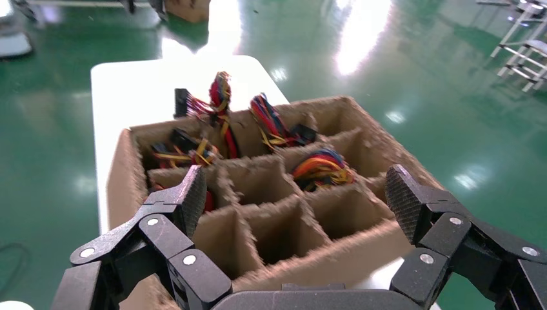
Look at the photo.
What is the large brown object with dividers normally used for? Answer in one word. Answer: Storage
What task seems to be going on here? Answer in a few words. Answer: Sorting cables into compartments
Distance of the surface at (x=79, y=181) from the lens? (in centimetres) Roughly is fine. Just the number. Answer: 130
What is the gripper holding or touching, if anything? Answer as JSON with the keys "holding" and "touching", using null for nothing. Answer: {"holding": null, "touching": null}
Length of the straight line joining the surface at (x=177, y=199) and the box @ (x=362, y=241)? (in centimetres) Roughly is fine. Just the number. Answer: 26
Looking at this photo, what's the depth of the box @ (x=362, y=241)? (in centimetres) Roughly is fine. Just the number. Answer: 32
